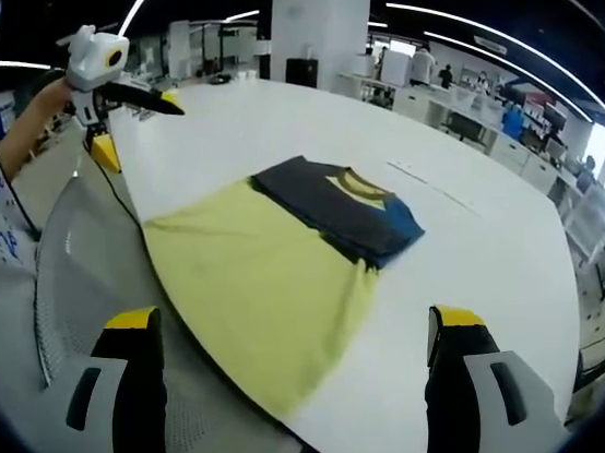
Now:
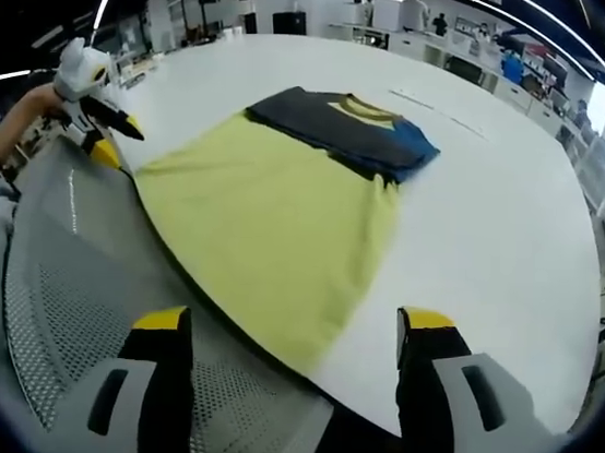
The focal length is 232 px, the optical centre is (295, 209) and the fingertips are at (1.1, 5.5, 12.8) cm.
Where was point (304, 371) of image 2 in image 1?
[279, 417]
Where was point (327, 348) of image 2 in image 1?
[301, 402]
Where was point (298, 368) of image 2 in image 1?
[274, 414]
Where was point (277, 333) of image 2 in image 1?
[261, 388]
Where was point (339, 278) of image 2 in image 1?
[315, 351]
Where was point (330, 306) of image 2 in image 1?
[306, 371]
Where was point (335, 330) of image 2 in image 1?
[309, 389]
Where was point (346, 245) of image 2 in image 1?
[324, 326]
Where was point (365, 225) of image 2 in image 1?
[342, 311]
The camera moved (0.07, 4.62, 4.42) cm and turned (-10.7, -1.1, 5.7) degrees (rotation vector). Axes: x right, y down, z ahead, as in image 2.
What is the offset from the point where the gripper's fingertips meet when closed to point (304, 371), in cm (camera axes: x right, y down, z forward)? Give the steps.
Match in image 1: (279, 417)
Lens distortion: too large to triangulate
Depth ≈ 14.8 cm
Right of the camera ≈ 0.7 cm
Down from the camera ≈ 12.6 cm
From the fingertips = (right, down, depth) - fingertips = (0.7, 12.6, 14.8) - (1.1, 5.5, 12.8) = (-0.4, 7.1, 2.0) cm
Would closing now pinch that exact spot? no
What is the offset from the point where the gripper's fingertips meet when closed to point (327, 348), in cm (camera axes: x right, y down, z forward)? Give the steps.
Match in image 1: (301, 402)
Lens distortion: too large to triangulate
Depth ≈ 16.2 cm
Right of the camera ≈ 2.6 cm
Down from the camera ≈ 11.2 cm
From the fingertips = (right, down, depth) - fingertips = (2.6, 11.2, 16.2) - (1.1, 5.5, 12.8) = (1.5, 5.7, 3.4) cm
Would closing now pinch that exact spot? no
